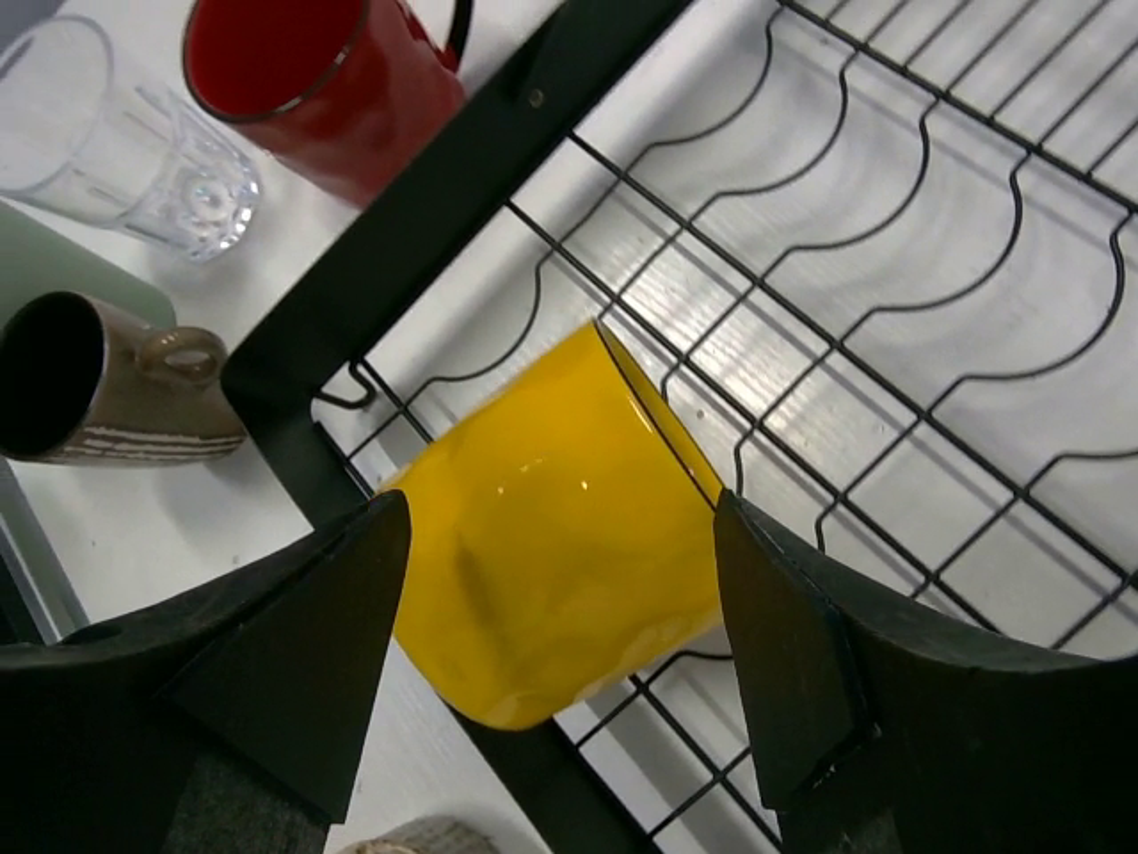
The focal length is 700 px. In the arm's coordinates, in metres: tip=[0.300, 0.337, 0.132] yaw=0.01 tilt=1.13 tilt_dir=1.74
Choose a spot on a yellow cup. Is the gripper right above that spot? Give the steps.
Yellow cup: at (562, 561)
Spot straight below the gripper: (577, 514)
Gap right in the picture: about -0.004 m
Gap up in the picture: about -0.010 m
Picture right, in the arm's axes = (cos(yaw), sin(yaw)) = (cos(0.01), sin(0.01)) = (1.000, 0.010)
Picture up, in the arm's axes = (-sin(yaw), cos(yaw)) = (-0.010, 1.000)
Move = gap right * picture right + gap up * picture up = -0.004 * (1.000, 0.010) + (-0.010) * (-0.010, 1.000) = (-0.004, -0.010) m
Target = tip + move = (0.300, 0.337) + (-0.004, -0.010) = (0.296, 0.327) m
Distance to move = sqrt((-0.004)^2 + (-0.010)^2) = 0.011 m
Lined up (within 0.02 m)? 0.011 < 0.02, so yes
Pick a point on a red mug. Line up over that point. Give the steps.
Red mug: at (342, 88)
Spot straight below the gripper: (577, 514)
Gap right in the picture: about -0.102 m
Gap up in the picture: about 0.161 m
Picture right, in the arm's axes = (cos(yaw), sin(yaw)) = (cos(0.01), sin(0.01)) = (1.000, 0.010)
Picture up, in the arm's axes = (-sin(yaw), cos(yaw)) = (-0.010, 1.000)
Move = gap right * picture right + gap up * picture up = -0.102 * (1.000, 0.010) + 0.161 * (-0.010, 1.000) = (-0.104, 0.160) m
Target = tip + move = (0.300, 0.337) + (-0.104, 0.160) = (0.196, 0.497) m
Distance to move = sqrt((-0.104)^2 + 0.160^2) = 0.191 m
Lined up already (within 0.02 m)? 0.191 >= 0.02, so no
